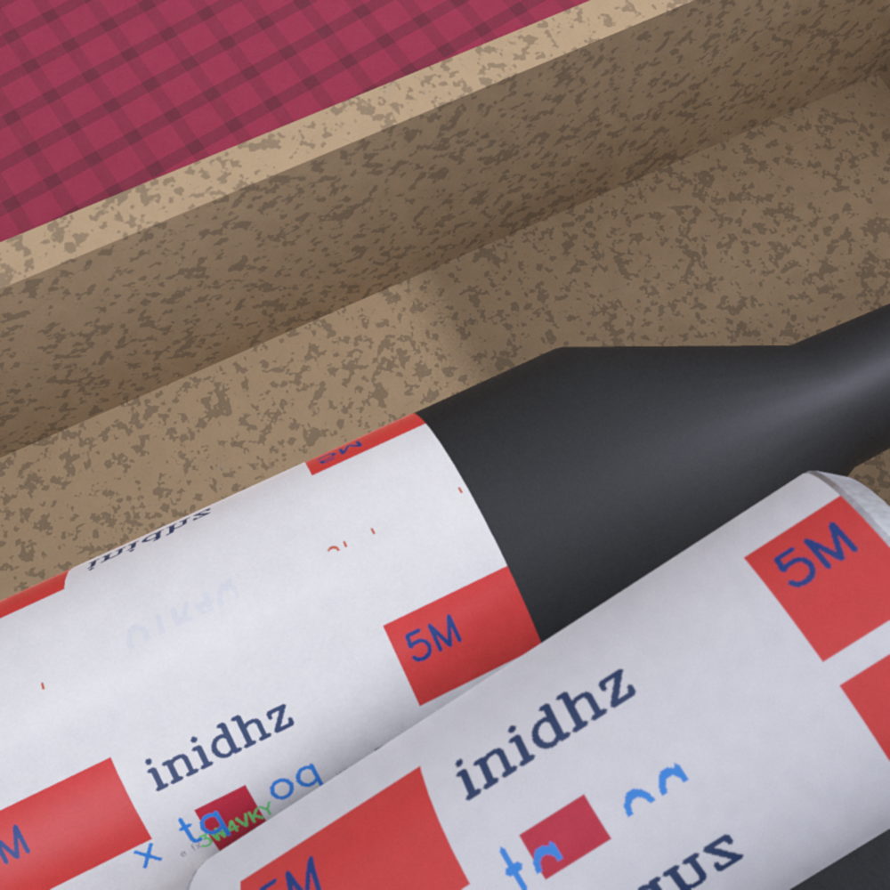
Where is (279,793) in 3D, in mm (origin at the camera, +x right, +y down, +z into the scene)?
(-31, 64, 202)

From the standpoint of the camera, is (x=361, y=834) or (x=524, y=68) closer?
(x=361, y=834)

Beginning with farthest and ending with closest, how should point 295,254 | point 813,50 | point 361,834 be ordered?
point 813,50 → point 295,254 → point 361,834

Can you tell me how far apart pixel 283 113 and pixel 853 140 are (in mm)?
170

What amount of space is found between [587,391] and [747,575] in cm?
6.5

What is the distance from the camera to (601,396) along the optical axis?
21.8 cm

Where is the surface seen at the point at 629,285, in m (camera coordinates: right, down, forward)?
(0.052, -0.045, 0.308)

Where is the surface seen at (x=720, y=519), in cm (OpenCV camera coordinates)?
(5.4, 1.5, 21.5)

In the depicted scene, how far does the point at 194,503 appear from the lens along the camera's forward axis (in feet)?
0.947

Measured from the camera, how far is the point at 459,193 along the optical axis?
0.281 metres

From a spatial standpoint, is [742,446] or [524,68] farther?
[524,68]

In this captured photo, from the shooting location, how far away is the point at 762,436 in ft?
0.736

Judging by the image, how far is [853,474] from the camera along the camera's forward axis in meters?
0.289

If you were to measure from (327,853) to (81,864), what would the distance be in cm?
5.4

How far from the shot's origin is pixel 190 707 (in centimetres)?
19.7

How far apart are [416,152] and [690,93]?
3.26 inches

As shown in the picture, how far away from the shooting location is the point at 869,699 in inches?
6.05

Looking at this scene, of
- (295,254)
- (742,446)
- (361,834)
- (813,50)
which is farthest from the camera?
(813,50)

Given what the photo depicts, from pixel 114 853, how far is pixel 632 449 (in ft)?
0.397

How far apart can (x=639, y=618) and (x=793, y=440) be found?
76 millimetres

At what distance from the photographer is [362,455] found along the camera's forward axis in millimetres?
224

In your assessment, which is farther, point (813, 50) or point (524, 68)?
point (813, 50)
